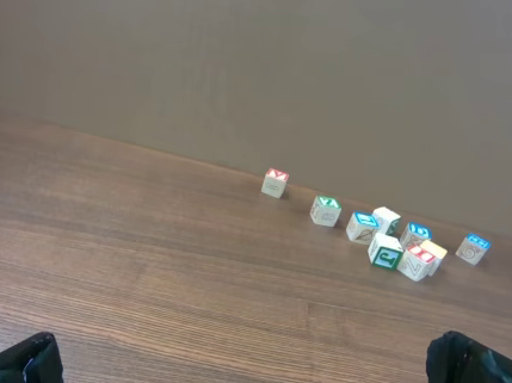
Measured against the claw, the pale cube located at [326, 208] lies right.
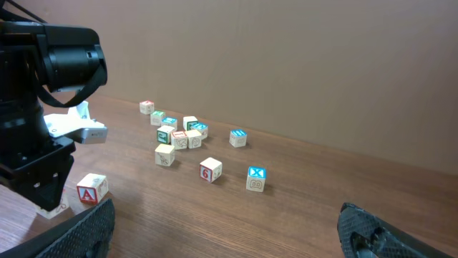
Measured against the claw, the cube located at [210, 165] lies left.
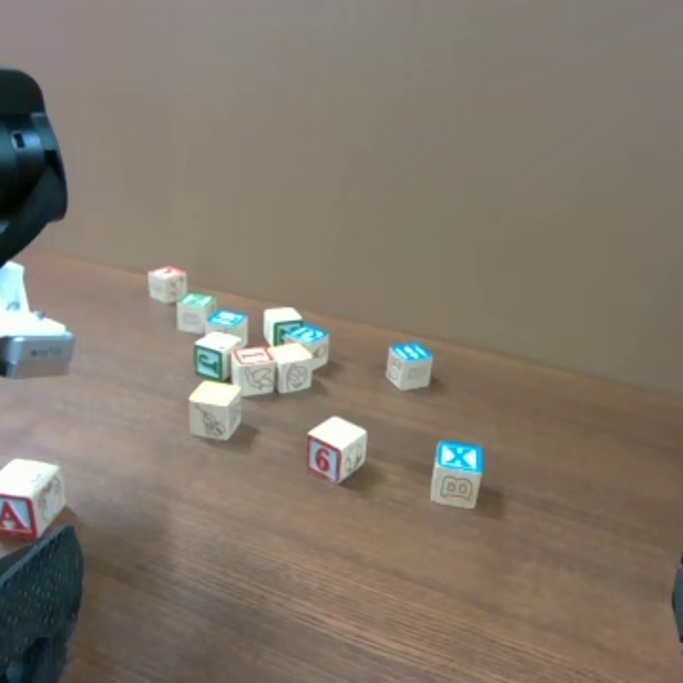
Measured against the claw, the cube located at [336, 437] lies left.
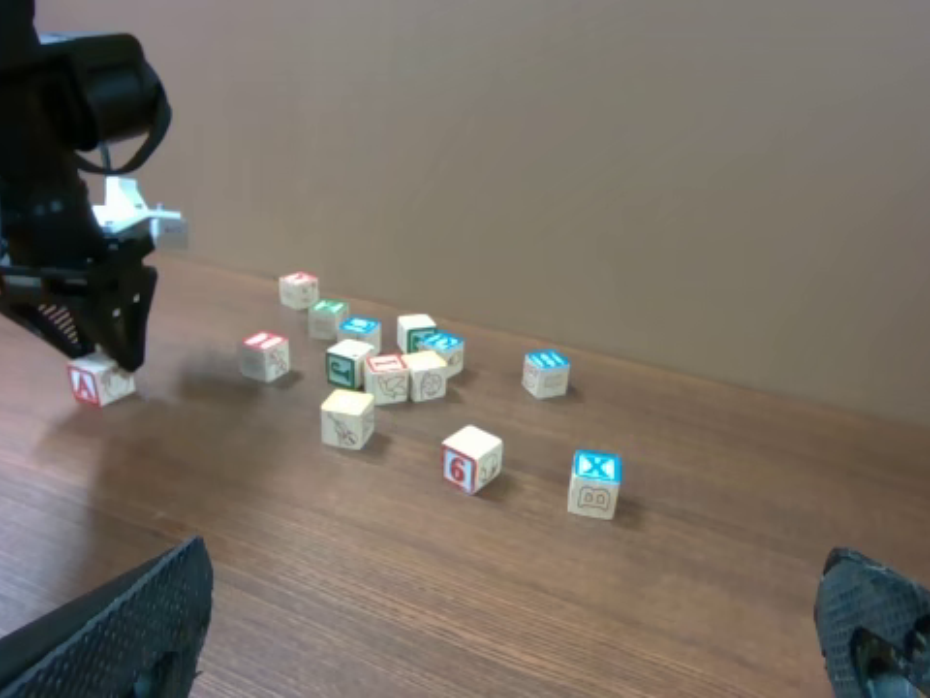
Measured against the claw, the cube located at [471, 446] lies left.
